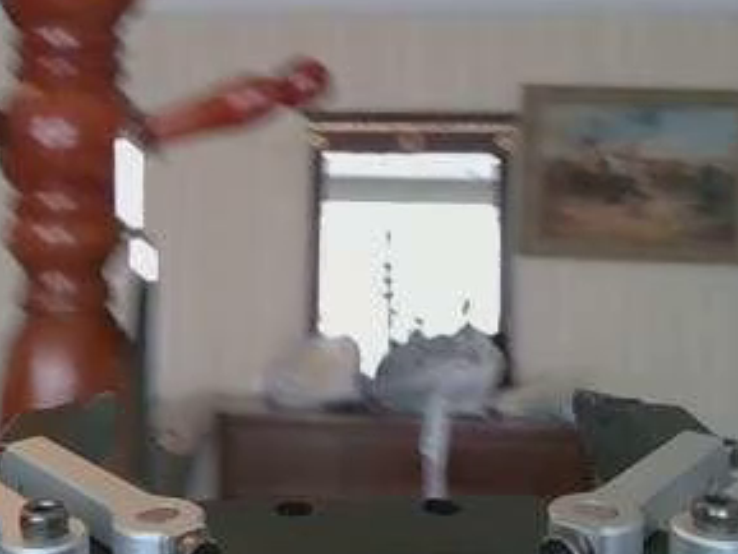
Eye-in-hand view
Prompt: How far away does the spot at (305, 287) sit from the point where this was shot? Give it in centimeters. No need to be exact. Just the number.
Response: 359

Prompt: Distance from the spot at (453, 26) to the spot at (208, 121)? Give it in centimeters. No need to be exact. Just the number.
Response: 320

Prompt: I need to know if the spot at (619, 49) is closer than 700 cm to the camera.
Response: Yes

